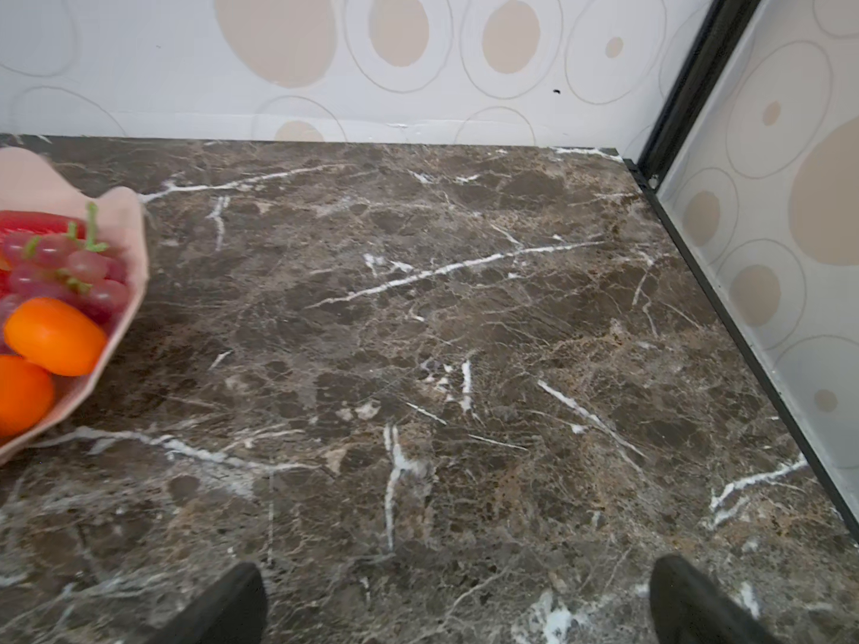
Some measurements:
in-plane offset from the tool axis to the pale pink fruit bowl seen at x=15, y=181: Left: 11.8 in; up: 2.4 in
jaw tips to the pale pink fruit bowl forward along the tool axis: 9.1 in
